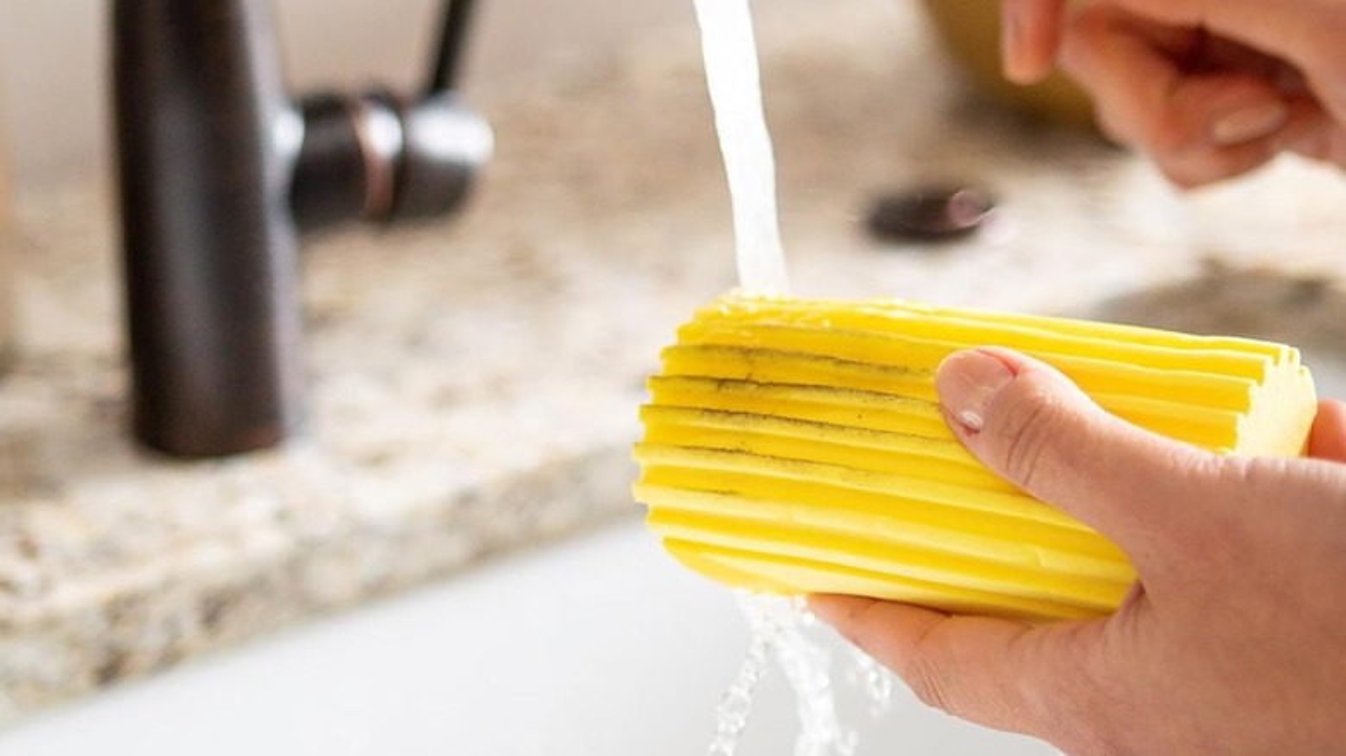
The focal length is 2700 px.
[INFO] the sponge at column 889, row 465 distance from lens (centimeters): 61.7
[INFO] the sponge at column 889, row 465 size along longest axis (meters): 0.155
